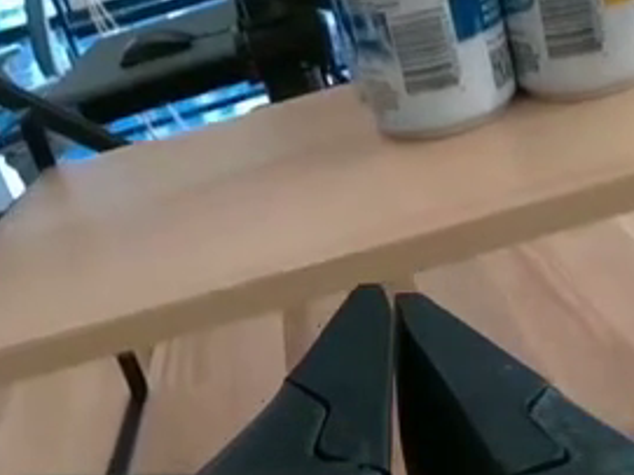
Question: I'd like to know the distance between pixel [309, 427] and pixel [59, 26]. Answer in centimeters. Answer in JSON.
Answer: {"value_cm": 357.0}

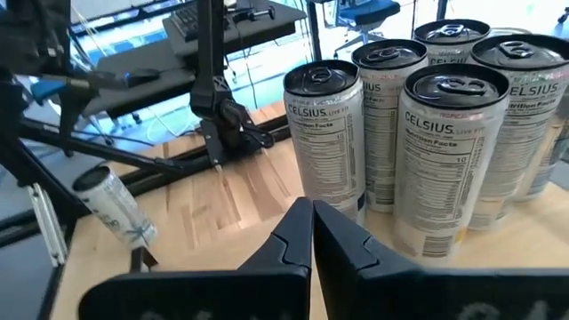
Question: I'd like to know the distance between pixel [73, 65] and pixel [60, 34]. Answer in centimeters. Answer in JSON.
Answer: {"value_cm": 3.7}

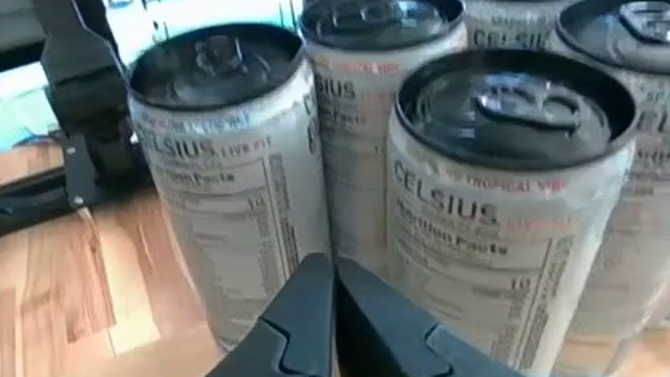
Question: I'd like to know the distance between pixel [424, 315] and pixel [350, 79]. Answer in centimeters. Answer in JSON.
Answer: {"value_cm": 9.3}

